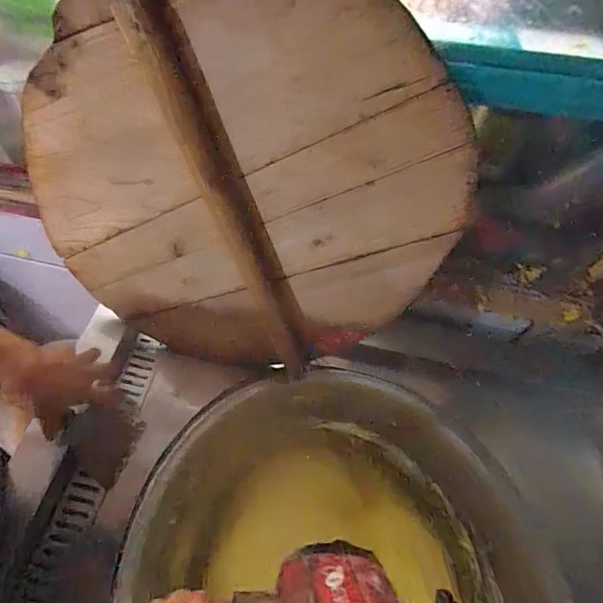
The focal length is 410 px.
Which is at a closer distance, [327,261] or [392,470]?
[327,261]

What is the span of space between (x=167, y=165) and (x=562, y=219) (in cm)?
52.4

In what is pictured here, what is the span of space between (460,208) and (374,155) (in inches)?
4.66

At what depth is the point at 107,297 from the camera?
0.631m

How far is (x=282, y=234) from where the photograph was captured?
0.531m

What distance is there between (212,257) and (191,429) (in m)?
0.244

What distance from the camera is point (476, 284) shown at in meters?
0.660

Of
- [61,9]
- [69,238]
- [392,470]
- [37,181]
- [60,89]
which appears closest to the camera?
[61,9]

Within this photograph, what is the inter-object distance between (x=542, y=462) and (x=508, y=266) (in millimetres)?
362

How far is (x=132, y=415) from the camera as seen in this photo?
0.631 metres

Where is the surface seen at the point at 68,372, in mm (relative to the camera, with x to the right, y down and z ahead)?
(-300, 89, 519)

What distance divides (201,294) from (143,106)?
0.921 feet

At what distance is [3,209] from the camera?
0.676 metres

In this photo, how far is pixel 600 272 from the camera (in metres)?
0.621

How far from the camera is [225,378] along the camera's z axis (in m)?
0.692

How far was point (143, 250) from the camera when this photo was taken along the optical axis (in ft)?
1.857

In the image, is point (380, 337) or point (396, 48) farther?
point (380, 337)

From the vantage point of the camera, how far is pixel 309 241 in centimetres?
53.7

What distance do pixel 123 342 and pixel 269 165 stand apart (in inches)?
16.24

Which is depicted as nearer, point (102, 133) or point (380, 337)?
point (102, 133)

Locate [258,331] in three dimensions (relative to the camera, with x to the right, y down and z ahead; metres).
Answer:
(-0.069, 0.042, 0.646)

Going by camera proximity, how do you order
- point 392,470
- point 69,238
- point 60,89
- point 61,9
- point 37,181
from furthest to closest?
point 392,470 → point 69,238 → point 37,181 → point 60,89 → point 61,9

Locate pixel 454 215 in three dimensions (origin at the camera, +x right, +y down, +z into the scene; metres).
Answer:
(0.177, -0.104, 0.493)
